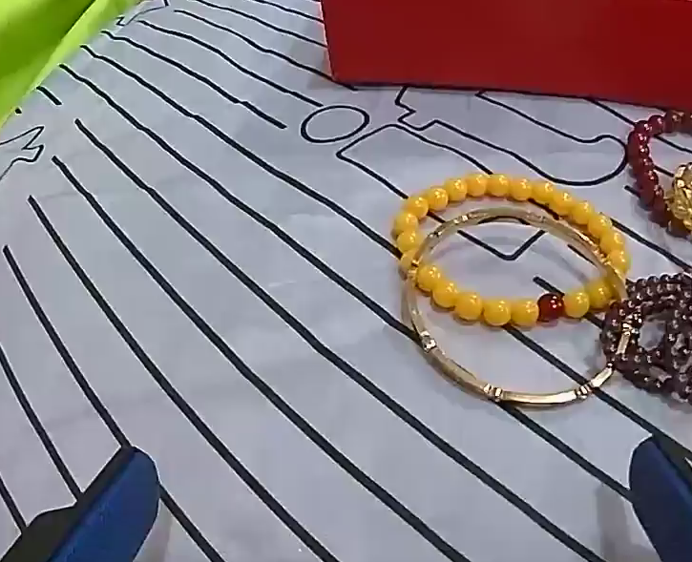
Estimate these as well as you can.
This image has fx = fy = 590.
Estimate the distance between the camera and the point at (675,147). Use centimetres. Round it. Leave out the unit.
19
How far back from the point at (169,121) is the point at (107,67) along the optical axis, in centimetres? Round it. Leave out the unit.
5
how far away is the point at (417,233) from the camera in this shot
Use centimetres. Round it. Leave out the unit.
17
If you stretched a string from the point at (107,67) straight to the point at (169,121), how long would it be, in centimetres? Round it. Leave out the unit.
8
